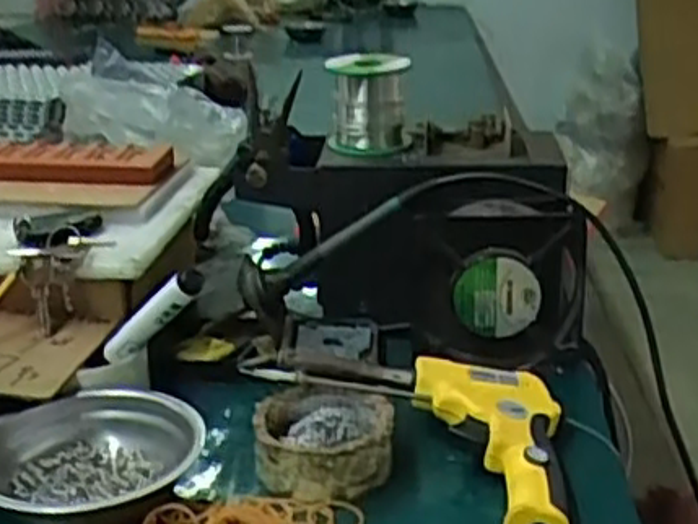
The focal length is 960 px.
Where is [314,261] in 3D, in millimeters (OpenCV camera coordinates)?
(-25, -1, 697)

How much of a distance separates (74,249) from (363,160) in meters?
0.226

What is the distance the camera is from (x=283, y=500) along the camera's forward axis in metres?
0.548

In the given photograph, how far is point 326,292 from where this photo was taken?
2.414 feet

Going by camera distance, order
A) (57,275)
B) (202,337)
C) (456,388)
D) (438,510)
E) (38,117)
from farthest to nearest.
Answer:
(38,117) > (202,337) > (57,275) > (456,388) > (438,510)

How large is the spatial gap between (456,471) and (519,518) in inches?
3.42

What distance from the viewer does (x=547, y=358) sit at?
69.8cm

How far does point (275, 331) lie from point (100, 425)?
0.170 meters

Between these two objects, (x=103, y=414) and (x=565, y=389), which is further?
(x=565, y=389)

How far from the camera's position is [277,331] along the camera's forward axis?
0.732 metres

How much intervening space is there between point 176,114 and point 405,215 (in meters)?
0.334

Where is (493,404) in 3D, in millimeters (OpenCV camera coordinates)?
(88, 87, 586)

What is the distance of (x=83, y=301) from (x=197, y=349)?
3.89 inches

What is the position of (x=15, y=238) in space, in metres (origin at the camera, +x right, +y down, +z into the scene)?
(-0.238, -0.017, 0.691)

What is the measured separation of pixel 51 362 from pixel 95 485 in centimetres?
10.0

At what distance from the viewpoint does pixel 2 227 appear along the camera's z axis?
2.413 feet

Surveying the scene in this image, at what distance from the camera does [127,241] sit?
0.712m

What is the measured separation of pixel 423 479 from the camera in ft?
1.884

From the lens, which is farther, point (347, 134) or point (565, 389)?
point (347, 134)

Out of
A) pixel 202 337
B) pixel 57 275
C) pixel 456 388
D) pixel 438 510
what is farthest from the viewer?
pixel 202 337

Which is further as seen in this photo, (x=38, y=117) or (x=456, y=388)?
(x=38, y=117)

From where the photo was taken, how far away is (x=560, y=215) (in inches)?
26.17

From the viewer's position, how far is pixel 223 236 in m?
1.000
